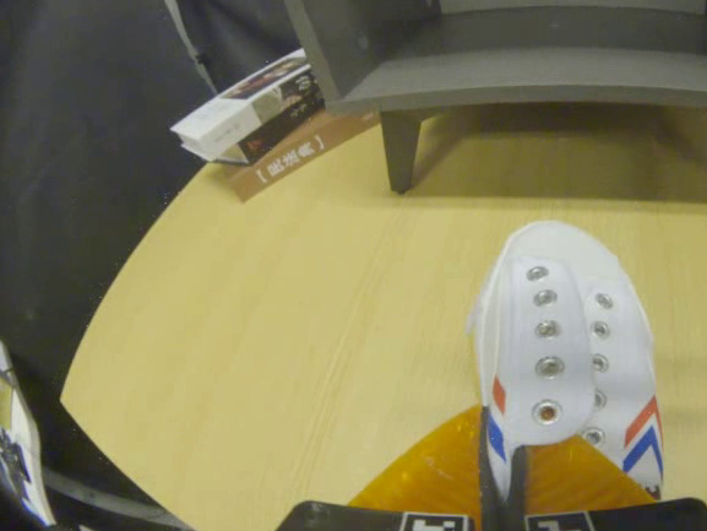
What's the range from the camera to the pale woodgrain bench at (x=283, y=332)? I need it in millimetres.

312 mm

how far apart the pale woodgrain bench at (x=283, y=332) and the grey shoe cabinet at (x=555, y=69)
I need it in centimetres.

29.3 cm

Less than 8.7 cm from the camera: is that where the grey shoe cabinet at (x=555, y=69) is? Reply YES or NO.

NO

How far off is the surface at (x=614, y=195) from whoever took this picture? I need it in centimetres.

27.3 cm

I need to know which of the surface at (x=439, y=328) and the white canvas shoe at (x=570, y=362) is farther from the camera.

the surface at (x=439, y=328)

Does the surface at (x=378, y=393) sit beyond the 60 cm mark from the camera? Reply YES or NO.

NO

